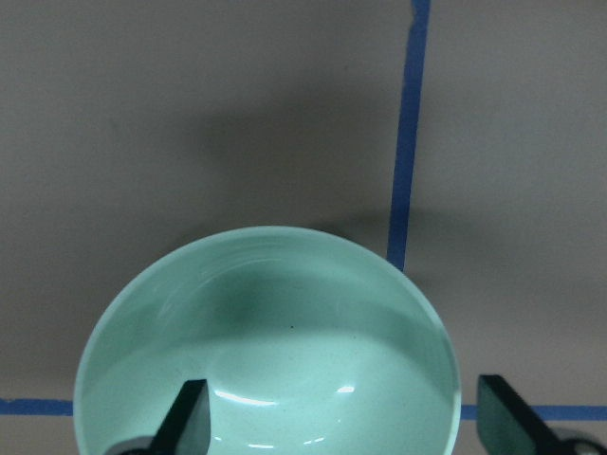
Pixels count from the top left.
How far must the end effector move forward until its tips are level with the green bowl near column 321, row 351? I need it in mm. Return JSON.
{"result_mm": 64}
